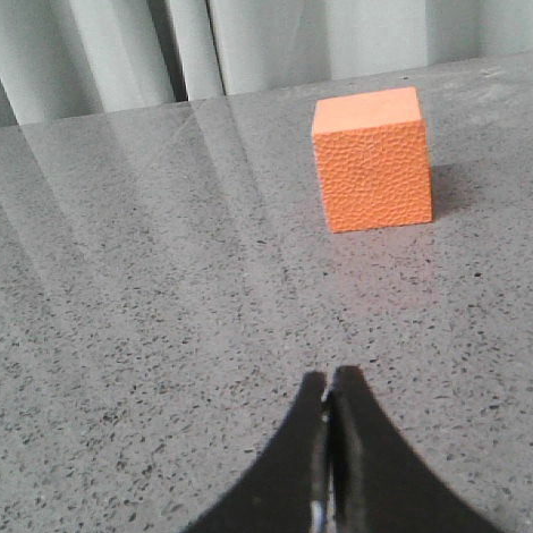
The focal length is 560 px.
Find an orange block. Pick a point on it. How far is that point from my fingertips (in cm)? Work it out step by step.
Where the fingertips would meet: at (344, 412), depth ≈ 11.7 cm
Orange block: at (370, 135), depth ≈ 28.7 cm
Forward = object depth - fingertip depth = 28.7 - 11.7 = 17.0 cm
Right of the fingertips ≈ 1.8 cm
Down from the fingertips ≈ -9.5 cm
Total distance = sqrt(forward^2 + right^2 + down^2) = sqrt(17.0^2 + 1.8^2 + (-9.5)^2) = 19.6 cm
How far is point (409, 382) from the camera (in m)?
0.21
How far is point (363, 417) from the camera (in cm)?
9.1
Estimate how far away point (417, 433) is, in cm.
18.9
